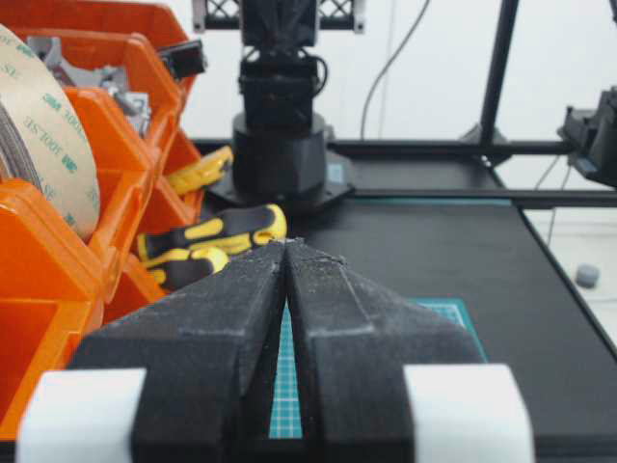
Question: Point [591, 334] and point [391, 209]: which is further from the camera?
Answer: Point [391, 209]

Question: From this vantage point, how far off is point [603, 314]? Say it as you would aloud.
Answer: One thousand seven hundred fifty millimetres

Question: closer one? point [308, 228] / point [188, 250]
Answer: Point [188, 250]

